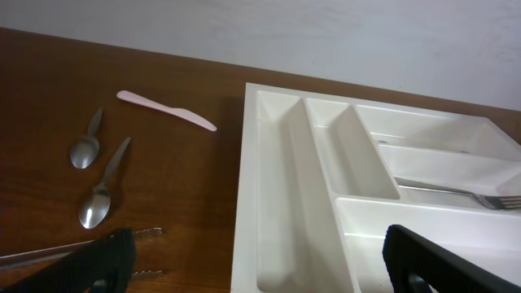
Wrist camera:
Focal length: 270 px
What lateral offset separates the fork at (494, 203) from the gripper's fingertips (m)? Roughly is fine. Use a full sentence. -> The sideways correction needed to align the end effector with the fork at (494, 203) is 0.33 meters right.
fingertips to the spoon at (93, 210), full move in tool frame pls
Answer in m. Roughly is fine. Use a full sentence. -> Measured from the fingertips in the gripper frame, the spoon at (93, 210) lies 0.16 meters left, 0.09 meters down and 0.13 meters forward.
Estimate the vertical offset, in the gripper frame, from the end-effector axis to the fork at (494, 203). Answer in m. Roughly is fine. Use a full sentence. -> For the arm to point straight at the fork at (494, 203), its up/down shift in gripper coordinates is 0.16 meters down.
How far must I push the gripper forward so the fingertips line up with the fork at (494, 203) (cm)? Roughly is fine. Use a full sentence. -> In the pointing direction, the distance still to close between the jaws and the fork at (494, 203) is 23 centimeters.
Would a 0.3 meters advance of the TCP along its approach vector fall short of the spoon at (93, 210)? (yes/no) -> no
